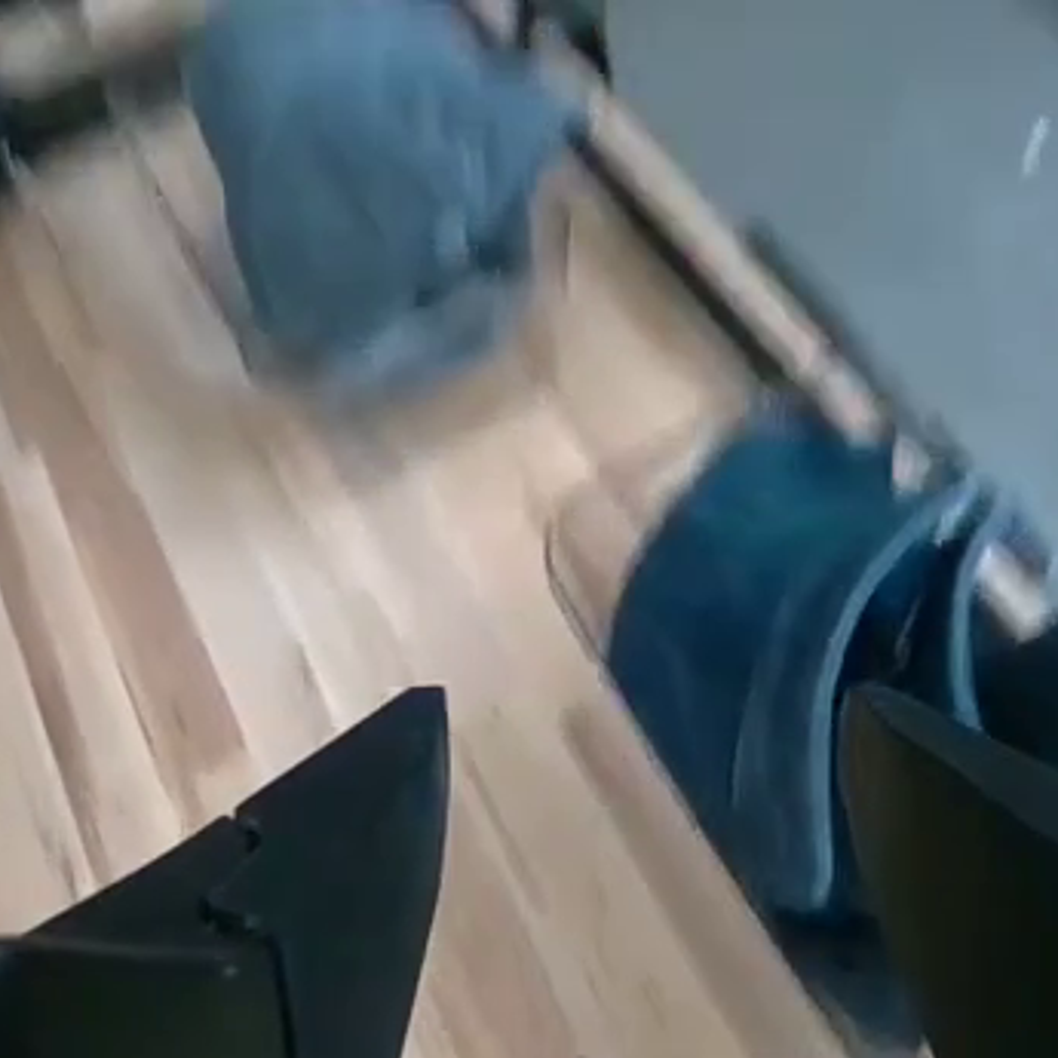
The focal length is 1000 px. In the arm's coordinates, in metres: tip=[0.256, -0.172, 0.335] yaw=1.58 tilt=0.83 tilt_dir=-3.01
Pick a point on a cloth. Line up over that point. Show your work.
Cloth: pixel (381, 133)
Spot straight below the gripper: (697, 968)
Gap right in the picture: about -0.124 m
Gap up in the picture: about 0.343 m
Picture right, in the arm's axes = (cos(yaw), sin(yaw)) = (cos(1.58), sin(1.58)) = (-0.009, 1.000)
Picture up, in the arm's axes = (-sin(yaw), cos(yaw)) = (-1.000, -0.009)
Move = gap right * picture right + gap up * picture up = -0.124 * (-0.009, 1.000) + 0.343 * (-1.000, -0.009) = (-0.342, -0.127) m
Goal = tip + move = (0.256, -0.172) + (-0.342, -0.127) = (-0.086, -0.299) m
Length of the move = sqrt((-0.342)^2 + (-0.127)^2) = 0.365 m
Lined up before moving (within 0.02 m)? 0.365 >= 0.02, so no
